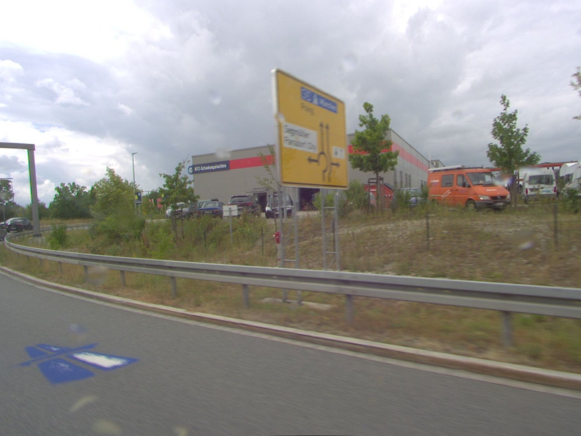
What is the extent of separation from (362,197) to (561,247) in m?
9.12

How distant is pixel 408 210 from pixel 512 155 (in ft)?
28.0

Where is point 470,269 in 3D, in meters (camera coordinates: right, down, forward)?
(4.24, 1.16, 8.15)

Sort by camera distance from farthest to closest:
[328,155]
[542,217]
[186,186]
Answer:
[186,186] → [542,217] → [328,155]

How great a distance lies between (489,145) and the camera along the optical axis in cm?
1974

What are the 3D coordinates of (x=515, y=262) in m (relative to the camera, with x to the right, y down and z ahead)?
(5.21, 1.00, 7.98)

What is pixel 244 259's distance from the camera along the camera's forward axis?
12.7 meters

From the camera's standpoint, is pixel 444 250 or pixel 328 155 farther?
pixel 444 250

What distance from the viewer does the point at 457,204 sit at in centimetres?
1825

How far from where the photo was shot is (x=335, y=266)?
10.1m

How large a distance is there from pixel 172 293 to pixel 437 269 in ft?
19.8

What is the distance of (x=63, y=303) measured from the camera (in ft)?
24.3

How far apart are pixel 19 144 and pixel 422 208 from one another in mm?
29187

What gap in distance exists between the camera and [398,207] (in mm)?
16336

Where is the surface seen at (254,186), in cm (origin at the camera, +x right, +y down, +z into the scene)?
(-391, -334, 4003)

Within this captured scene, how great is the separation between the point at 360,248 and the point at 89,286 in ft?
25.2

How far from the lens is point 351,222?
15.4 m

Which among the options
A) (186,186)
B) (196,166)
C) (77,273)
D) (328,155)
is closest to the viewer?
(328,155)

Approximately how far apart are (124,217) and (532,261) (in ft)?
88.2

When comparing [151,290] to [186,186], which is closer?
[151,290]

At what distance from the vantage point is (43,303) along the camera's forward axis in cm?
749

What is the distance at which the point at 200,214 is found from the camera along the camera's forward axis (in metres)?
24.0

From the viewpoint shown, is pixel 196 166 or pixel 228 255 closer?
pixel 228 255
